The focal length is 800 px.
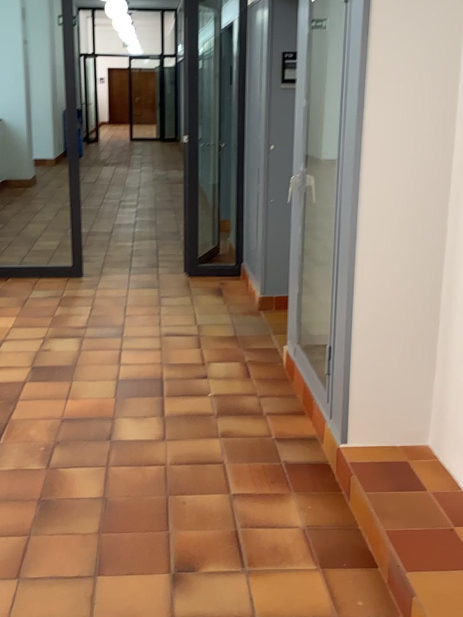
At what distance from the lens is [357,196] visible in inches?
124

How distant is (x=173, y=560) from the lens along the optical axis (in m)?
2.76

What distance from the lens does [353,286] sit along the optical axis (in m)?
3.21

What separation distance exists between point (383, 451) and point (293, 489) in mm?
428

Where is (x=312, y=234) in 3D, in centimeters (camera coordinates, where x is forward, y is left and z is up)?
(369, -37, 34)

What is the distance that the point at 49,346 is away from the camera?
478 centimetres

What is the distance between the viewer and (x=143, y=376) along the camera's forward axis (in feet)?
14.3

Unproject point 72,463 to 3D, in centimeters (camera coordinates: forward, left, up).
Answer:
(341, 68, -66)

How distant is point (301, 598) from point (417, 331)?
122 cm

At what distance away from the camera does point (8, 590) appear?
8.42ft

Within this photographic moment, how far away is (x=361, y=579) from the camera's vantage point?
268 centimetres

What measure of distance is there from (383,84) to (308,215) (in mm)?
846

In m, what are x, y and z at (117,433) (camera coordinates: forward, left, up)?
(3.70, 0.53, -0.57)

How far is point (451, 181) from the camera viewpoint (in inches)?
121

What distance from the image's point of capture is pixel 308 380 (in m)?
4.08
